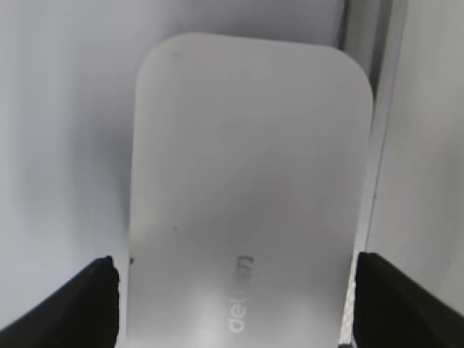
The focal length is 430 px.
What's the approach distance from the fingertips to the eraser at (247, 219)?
The eraser at (247, 219): 0.9 cm.
